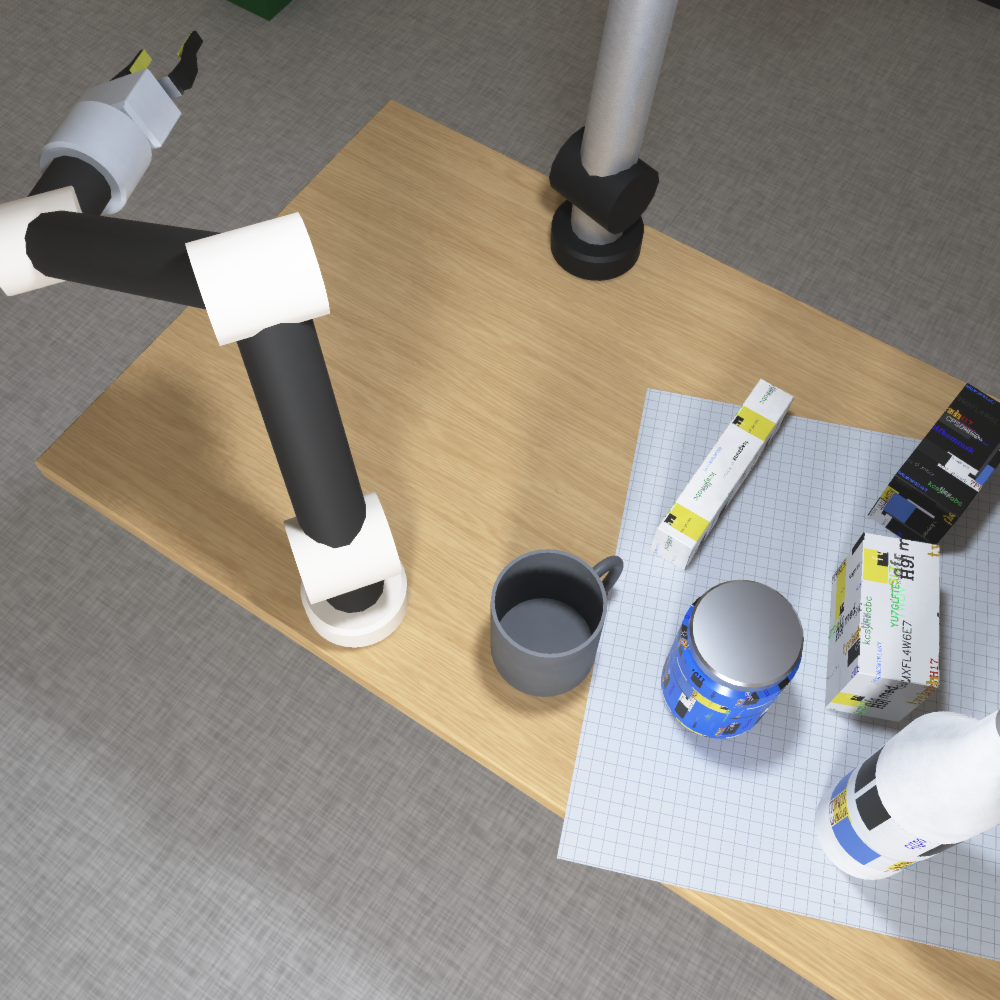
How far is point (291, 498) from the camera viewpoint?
79.1cm

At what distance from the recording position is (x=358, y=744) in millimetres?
1544

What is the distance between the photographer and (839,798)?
0.792 metres

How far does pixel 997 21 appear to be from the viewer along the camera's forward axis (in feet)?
7.353

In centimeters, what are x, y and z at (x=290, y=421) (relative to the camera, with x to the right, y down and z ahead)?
(-14.0, -5.3, 73.3)

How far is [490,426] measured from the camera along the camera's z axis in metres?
1.012

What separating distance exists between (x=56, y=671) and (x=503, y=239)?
0.953m

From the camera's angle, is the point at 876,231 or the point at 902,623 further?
the point at 876,231

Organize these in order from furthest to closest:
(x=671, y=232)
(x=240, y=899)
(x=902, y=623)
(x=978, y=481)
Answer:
(x=671, y=232) → (x=240, y=899) → (x=978, y=481) → (x=902, y=623)

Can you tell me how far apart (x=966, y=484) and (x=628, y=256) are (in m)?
0.382

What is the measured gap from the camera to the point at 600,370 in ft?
3.418

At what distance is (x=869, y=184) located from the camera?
2035 mm

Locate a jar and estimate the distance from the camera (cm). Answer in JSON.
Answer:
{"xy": [731, 658], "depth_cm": 77.3}

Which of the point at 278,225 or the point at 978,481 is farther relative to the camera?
the point at 978,481

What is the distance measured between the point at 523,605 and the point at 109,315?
1247mm

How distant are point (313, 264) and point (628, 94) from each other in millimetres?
383

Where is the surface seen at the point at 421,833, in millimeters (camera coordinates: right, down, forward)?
(-107, 453, 1489)

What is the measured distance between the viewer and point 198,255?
663 mm
